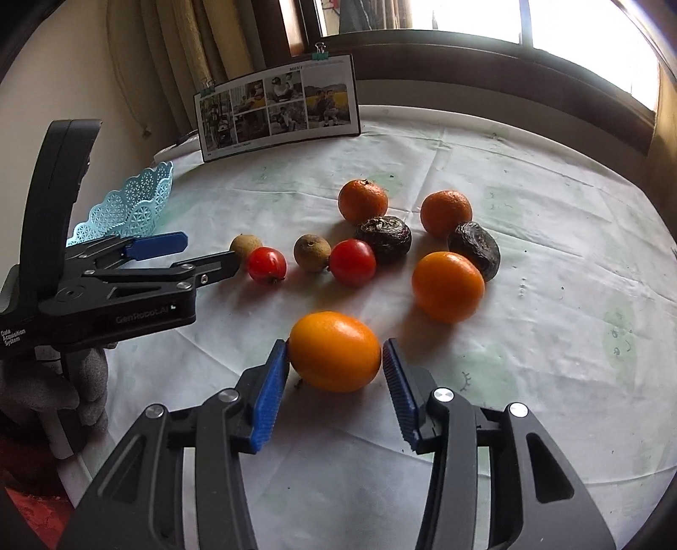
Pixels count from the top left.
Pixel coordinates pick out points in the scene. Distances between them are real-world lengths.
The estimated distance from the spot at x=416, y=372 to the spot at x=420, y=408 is 2.2 centimeters.
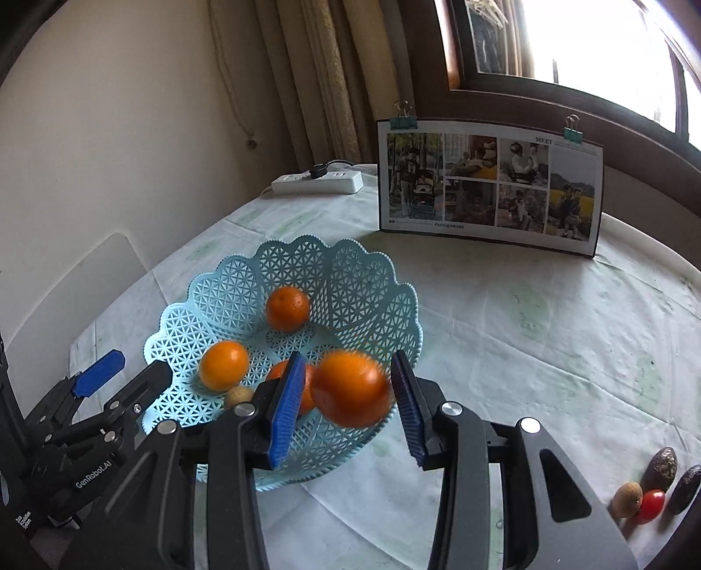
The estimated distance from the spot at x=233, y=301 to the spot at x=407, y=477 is 21.3 centimeters.
